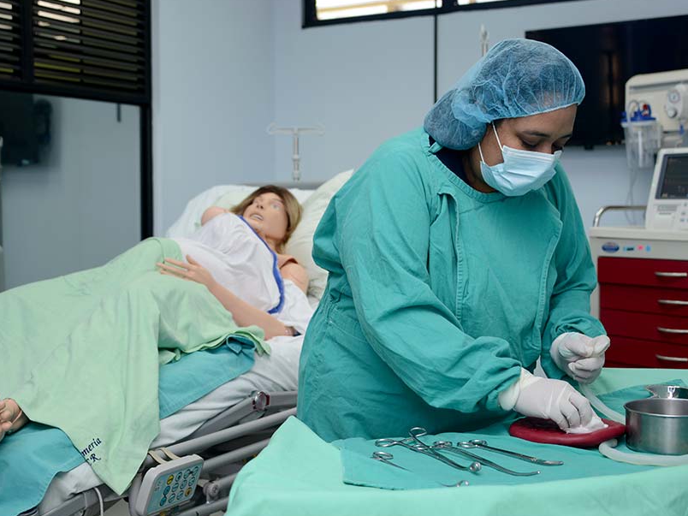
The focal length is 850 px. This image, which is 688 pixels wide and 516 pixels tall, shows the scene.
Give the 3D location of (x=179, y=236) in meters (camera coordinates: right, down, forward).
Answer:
(-0.65, -0.08, 3.36)

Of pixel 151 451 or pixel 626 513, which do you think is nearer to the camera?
pixel 626 513

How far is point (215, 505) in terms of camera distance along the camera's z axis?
2.11 metres

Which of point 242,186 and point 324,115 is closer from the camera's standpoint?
point 242,186

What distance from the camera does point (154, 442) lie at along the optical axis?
1.97 metres

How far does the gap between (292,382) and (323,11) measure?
3246mm

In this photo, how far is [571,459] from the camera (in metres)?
1.11

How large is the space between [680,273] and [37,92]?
111 inches

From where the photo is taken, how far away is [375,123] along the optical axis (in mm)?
4835

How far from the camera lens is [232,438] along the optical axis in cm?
217

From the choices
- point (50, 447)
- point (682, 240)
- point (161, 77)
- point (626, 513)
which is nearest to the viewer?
point (626, 513)

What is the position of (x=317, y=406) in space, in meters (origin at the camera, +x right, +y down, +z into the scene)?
(-0.05, 0.27, 1.51)

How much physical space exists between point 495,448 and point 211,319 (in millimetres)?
1380

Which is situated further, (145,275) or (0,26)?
(0,26)

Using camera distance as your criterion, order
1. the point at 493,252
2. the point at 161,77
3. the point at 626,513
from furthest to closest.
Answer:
the point at 161,77
the point at 493,252
the point at 626,513

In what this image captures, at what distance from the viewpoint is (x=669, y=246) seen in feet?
9.85

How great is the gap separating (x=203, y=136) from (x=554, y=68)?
349 cm

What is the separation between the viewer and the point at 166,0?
4.32m

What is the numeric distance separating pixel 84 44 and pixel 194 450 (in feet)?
8.53

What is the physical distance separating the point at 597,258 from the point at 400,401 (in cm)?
202

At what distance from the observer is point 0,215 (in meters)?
3.66

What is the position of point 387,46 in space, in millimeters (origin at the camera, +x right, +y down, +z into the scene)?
(245, -1199, 4795)

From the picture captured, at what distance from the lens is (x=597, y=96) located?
4.05 metres
